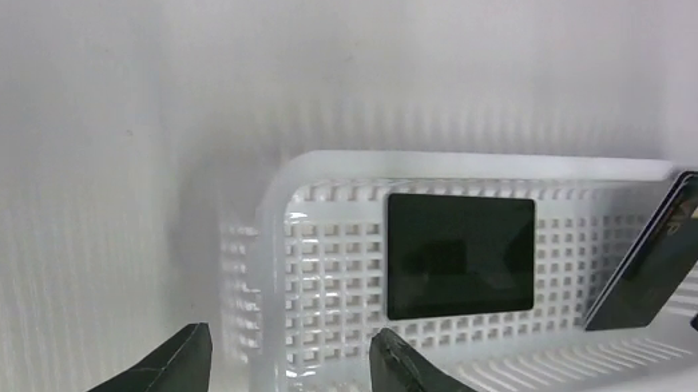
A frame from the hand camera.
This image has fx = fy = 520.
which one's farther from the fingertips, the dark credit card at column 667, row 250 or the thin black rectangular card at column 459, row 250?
the dark credit card

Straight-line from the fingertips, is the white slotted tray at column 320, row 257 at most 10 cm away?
yes

